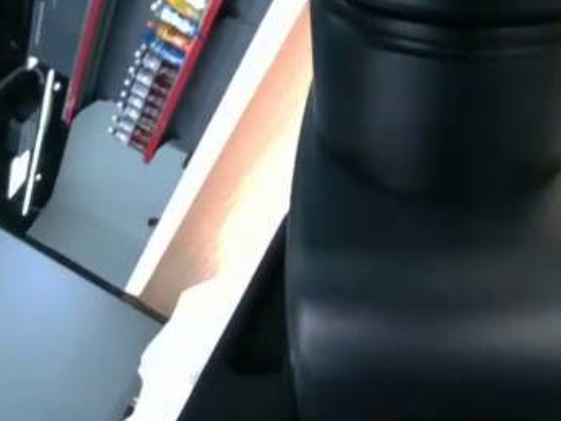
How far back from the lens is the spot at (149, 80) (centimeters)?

The camera is 221.1 centimeters from the spot at (149, 80).

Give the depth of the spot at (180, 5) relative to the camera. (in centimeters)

The spot at (180, 5) sits about 199.6 centimeters away.

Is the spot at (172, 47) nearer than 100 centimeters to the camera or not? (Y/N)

N

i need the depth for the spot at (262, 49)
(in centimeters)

41.5 centimeters, roughly.

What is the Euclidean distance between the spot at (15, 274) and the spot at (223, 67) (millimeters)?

Best guess: 1680 millimeters.

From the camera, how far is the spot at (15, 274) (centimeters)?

About 77.1 centimeters.

